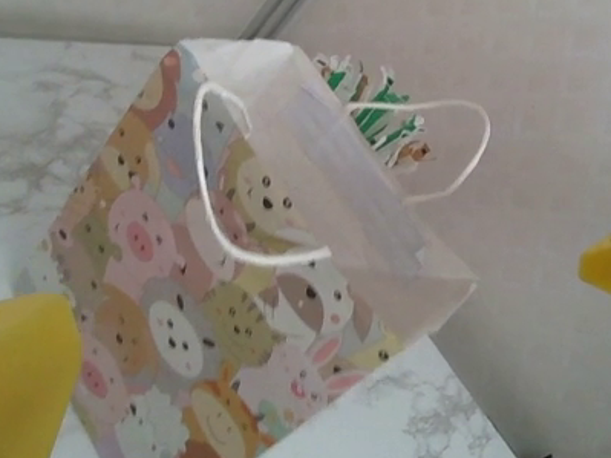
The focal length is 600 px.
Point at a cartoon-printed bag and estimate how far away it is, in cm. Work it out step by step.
Location: (302, 284)
Edges: (145, 86), (357, 380)
Size in pixels = sqrt((357 - 145)^2 + (380 - 86)^2) = 362 px
Actual size: about 20.4 cm
Depth = focal length * actual size / size in pixels = 600 * 20.4 / 362 = 33.8 cm
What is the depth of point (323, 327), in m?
0.306
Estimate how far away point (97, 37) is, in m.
0.746
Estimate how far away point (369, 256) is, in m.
0.386
